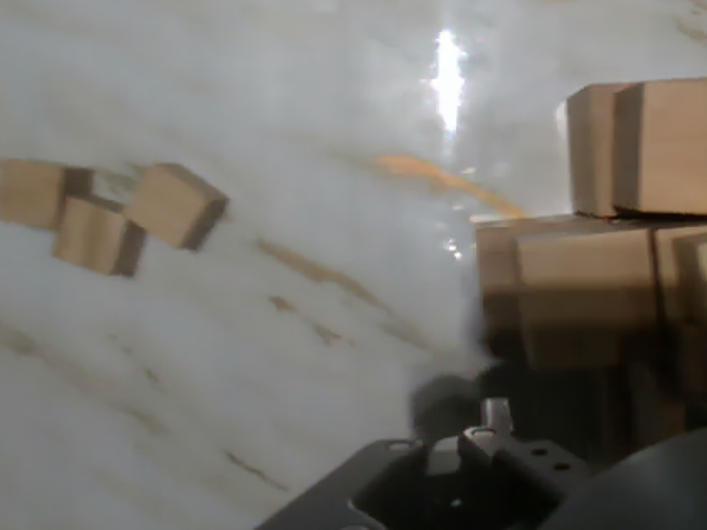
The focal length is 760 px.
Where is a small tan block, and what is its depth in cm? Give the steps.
Pixel: (39, 184)
Endpoints: (39, 228), (47, 161)
Apparent span = sqrt((47 - 39)^2 + (228 - 161)^2) = 67 px
True span: about 3.1 cm
Distance from the camera = focal length * true span / apparent span = 760 * 3.1 / 67 = 35.2 cm
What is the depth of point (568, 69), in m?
0.383
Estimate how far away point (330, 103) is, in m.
0.383
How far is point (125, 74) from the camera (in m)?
0.380
